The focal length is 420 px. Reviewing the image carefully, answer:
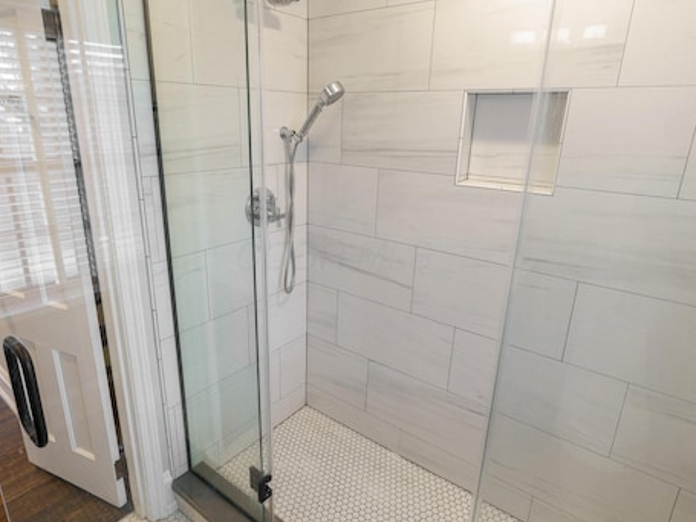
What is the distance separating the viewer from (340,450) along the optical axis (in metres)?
2.07

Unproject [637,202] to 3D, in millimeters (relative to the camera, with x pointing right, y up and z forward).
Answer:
(851, 172, 1282)

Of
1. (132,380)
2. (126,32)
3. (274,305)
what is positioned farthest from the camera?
(274,305)

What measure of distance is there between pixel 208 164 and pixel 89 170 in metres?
0.35

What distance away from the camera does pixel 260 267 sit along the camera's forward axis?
1.42 meters

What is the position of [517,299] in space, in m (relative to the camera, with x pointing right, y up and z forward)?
(0.57, -0.13, 1.46)

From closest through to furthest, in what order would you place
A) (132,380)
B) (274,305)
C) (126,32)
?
(126,32)
(132,380)
(274,305)

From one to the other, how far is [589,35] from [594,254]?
65 centimetres

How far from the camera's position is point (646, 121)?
121 centimetres

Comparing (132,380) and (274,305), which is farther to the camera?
(274,305)

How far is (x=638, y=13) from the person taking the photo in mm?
1161

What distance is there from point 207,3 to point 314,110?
55 centimetres

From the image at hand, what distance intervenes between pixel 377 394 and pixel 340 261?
0.67 m

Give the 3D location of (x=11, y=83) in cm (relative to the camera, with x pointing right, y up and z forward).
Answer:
(-99, 52, 121)

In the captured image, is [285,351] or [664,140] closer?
[664,140]

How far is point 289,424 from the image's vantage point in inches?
88.0

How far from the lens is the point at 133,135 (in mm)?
1258

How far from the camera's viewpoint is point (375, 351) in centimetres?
200

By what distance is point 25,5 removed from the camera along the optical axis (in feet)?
3.74

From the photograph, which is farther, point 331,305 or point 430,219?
point 331,305

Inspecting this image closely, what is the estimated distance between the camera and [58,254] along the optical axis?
4.46 feet

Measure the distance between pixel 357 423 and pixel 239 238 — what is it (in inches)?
48.8

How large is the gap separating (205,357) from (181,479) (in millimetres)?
522
